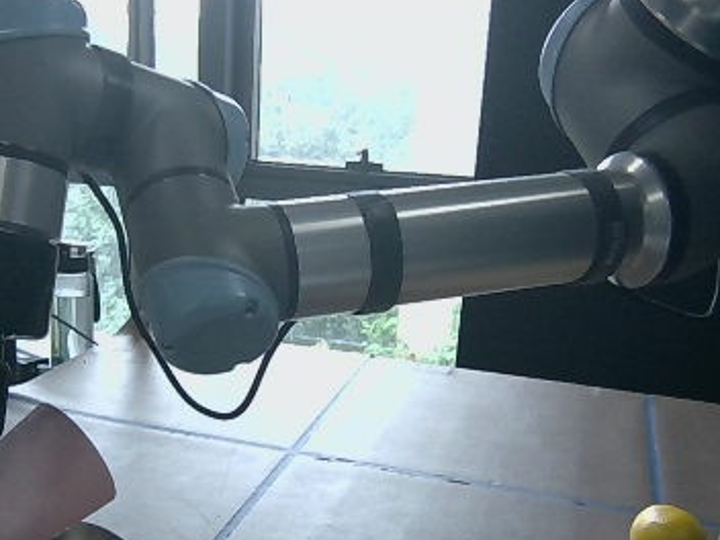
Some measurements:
Q: Which of the point at (559, 522) and the point at (379, 246) is the camera farther from? Reply in plain English.
A: The point at (559, 522) is deeper.
Q: Which would the camera see as farther away: the point at (678, 160) or the point at (74, 375)? Reply in plain English.
A: The point at (74, 375) is further.
Q: Who's closer to the camera, the point at (696, 530) or the point at (181, 340)? Reply in plain English.
A: The point at (181, 340) is closer to the camera.
Q: Tell me how far into the scene the point at (19, 62) sits, measured from the camera. Reply in plain English.
A: That's 52.5 cm.
Q: Work out how far the point at (19, 62) is from the point at (379, 246). Reply in plain English.
A: It comes to 22.5 cm.
